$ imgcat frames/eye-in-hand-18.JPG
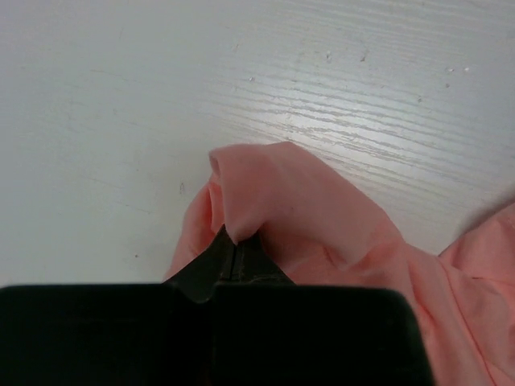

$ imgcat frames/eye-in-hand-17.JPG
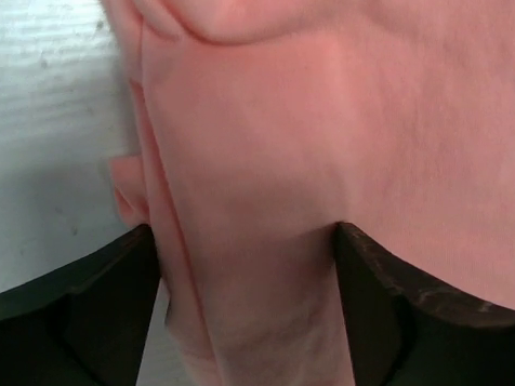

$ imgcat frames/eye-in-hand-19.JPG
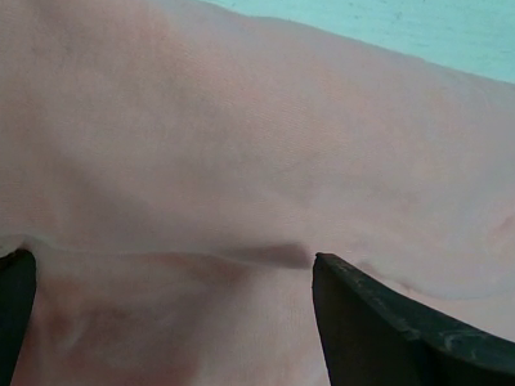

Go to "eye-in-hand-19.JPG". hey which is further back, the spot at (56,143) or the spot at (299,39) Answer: the spot at (299,39)
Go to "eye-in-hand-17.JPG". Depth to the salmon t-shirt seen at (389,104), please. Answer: 14.1 cm
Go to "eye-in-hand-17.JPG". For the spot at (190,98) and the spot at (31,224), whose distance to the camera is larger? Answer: the spot at (31,224)
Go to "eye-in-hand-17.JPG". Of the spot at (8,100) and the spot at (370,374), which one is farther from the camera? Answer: the spot at (8,100)
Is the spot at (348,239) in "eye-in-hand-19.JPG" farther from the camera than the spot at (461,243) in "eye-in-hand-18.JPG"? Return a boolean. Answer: true
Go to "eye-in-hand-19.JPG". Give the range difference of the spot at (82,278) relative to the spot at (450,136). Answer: -8.5 cm
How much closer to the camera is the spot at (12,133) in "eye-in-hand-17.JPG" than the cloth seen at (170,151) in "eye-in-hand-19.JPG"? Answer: 2.2 cm
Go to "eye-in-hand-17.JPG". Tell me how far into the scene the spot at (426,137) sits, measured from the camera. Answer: 14.6 cm
